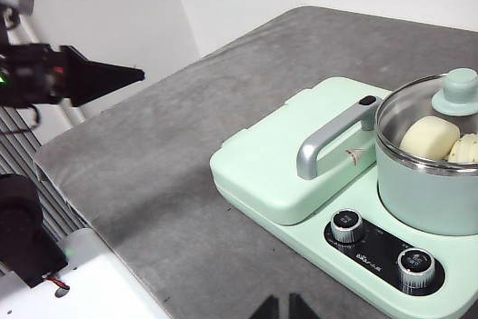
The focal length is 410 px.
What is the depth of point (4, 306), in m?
0.53
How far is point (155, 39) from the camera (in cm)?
154.5
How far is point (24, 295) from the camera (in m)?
0.54
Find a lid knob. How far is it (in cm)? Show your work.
Pixel: (461, 97)
Opposite edges: (459, 68), (459, 115)
Apparent size = 115 - 68 = 47 px
Actual size ≈ 4.3 cm
Depth = focal length * actual size / apparent size = 410 * 4.3 / 47 = 37.5 cm
